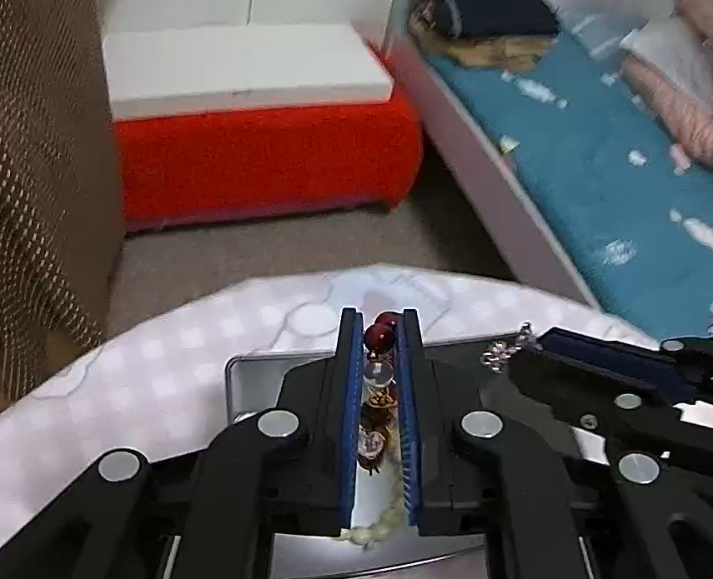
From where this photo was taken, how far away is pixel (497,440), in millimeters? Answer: It's 77 mm away.
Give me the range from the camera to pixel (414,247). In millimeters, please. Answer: About 1284 mm.
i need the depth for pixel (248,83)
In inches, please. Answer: About 37.5 in.
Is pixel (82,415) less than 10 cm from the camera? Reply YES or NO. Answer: NO
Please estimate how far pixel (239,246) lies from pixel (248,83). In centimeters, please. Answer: Around 39.1 cm, point to point.
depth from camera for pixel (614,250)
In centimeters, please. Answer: Roughly 78.9 cm.
